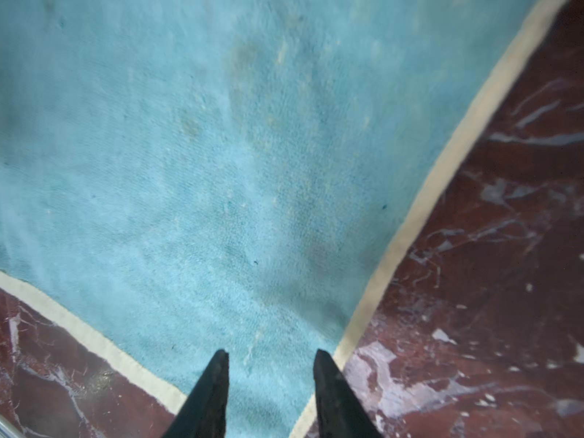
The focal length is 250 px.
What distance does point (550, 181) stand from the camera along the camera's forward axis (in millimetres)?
98

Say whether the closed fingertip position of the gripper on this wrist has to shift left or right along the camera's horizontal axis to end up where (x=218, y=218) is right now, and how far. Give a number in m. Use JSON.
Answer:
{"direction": "left", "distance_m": 0.026}

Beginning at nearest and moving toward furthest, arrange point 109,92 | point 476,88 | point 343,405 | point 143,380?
point 343,405 → point 476,88 → point 109,92 → point 143,380

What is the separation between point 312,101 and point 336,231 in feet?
0.176

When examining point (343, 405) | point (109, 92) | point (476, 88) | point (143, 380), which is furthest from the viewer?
point (143, 380)

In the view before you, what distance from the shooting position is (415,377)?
0.399ft

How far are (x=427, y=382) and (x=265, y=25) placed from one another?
16.5cm

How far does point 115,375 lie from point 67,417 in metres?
0.088

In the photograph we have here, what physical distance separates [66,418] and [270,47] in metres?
0.311

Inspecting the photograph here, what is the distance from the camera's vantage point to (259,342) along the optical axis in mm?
131

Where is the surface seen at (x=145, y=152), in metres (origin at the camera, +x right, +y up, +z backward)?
(-0.075, 0.032, -0.119)

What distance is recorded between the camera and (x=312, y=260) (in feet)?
0.390

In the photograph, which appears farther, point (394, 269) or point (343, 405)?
point (394, 269)

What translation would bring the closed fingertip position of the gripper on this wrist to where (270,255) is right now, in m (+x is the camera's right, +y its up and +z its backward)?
(0.000, 0.034, -0.026)

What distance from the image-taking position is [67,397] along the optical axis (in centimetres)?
18.9

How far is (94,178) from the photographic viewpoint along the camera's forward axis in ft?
0.421

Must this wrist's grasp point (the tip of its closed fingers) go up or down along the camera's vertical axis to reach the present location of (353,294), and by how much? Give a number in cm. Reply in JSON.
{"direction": "up", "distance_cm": 1.8}

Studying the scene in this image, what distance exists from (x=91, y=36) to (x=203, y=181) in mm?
92

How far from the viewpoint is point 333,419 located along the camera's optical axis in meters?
0.070

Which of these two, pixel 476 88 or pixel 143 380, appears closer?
pixel 476 88

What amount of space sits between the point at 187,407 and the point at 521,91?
142 mm

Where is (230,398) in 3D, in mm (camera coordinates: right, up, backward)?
(-36, -98, -140)

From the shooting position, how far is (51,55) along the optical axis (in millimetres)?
125

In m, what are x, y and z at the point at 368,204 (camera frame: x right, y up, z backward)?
(0.032, 0.006, -0.110)

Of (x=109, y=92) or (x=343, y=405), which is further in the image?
(x=109, y=92)

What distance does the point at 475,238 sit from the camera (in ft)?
0.346

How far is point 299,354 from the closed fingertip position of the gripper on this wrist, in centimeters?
4.2
